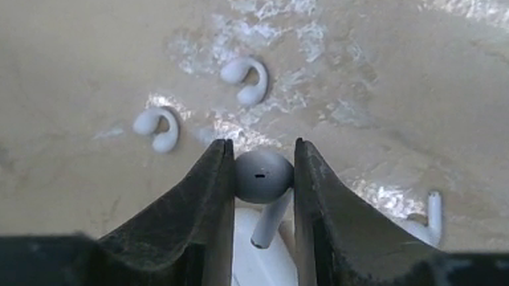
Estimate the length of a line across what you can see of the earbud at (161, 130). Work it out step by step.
Real span ≈ 2.6 cm
Edge pixels: (143, 112), (175, 144)
Span in the image = √((175 − 143)² + (144 − 112)²) = 45 px
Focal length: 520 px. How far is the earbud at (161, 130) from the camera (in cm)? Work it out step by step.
Distance = focal length × real span / span in the image = 520 × 2.6 / 45 = 30.0 cm
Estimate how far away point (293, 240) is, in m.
0.283
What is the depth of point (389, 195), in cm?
26.8
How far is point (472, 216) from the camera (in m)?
0.255
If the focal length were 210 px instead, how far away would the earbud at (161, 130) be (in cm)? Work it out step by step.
Distance = focal length × real span / span in the image = 210 × 2.6 / 45 = 12.1 cm
